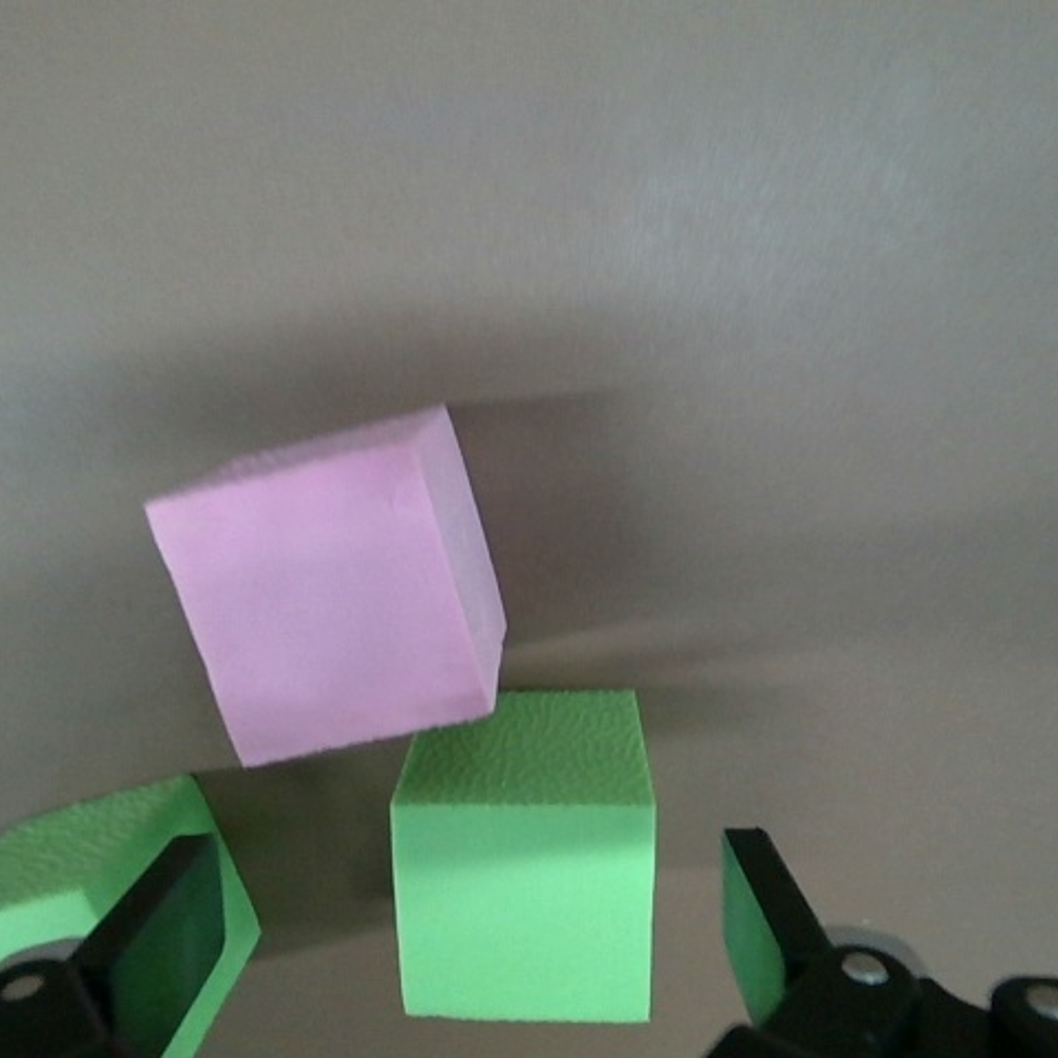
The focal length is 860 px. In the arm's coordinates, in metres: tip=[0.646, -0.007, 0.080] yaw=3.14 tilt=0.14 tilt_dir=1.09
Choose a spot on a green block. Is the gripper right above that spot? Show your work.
Green block: pixel (521, 805)
Where the gripper would land: (507, 670)
Gap right in the image ~ 0.007 m
Gap up in the image ~ -0.010 m
Image right, in the arm's axes = (cos(yaw), sin(yaw)) = (cos(3.14), sin(3.14)) = (-1.000, 0.002)
Image up, in the arm's axes = (-sin(yaw), cos(yaw)) = (-0.002, -1.000)
Move = gap right * image right + gap up * image up = 0.007 * (-1.000, 0.002) + (-0.010) * (-0.002, -1.000) = (-0.007, 0.010) m
New position = tip + move = (0.646, -0.007) + (-0.007, 0.010) = (0.639, 0.003) m
Length of the move = sqrt((-0.007)**2 + 0.010**2) = 0.012 m
Lined up (within 0.02 m)? 0.012 < 0.02, so yes
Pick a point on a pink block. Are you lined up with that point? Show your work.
Pink block: pixel (327, 560)
Where the gripper would land: (507, 670)
Gap right in the image ~ -0.031 m
Gap up in the image ~ 0.050 m
Image right, in the arm's axes = (cos(yaw), sin(yaw)) = (cos(3.14), sin(3.14)) = (-1.000, 0.002)
Image up, in the arm's axes = (-sin(yaw), cos(yaw)) = (-0.002, -1.000)
Move = gap right * image right + gap up * image up = -0.031 * (-1.000, 0.002) + 0.050 * (-0.002, -1.000) = (0.031, -0.050) m
New position = tip + move = (0.646, -0.007) + (0.031, -0.050) = (0.677, -0.057) m
Length of the move = sqrt(0.031**2 + (-0.050)**2) = 0.059 m
Lined up (within 0.02 m)? 0.059 >= 0.02, so no
